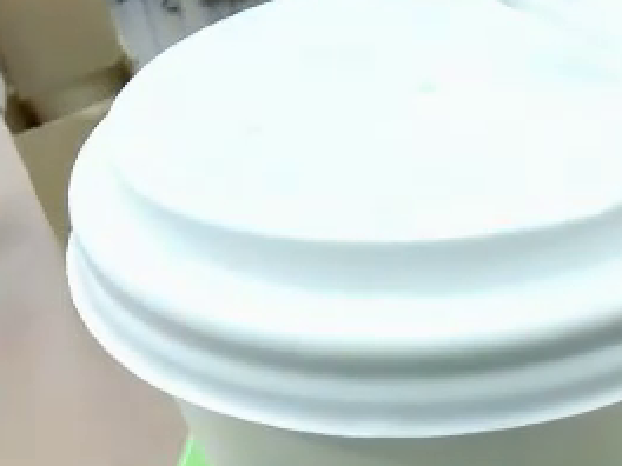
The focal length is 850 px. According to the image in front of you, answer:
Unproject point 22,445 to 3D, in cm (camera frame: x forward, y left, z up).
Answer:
(38.7, 13.9, -10.2)

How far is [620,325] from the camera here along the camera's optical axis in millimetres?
64

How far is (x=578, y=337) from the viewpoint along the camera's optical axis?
6.4 cm

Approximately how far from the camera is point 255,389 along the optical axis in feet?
0.238

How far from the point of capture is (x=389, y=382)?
0.220ft

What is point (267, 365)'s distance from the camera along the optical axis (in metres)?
0.071

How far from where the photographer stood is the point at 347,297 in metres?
0.069

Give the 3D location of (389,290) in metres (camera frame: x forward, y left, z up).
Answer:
(0.067, -0.006, -0.005)

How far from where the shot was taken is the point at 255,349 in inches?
2.76

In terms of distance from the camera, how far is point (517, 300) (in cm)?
6.5

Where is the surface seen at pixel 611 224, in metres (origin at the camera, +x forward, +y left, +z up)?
(0.064, -0.023, 0.000)

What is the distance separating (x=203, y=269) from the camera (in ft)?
0.244
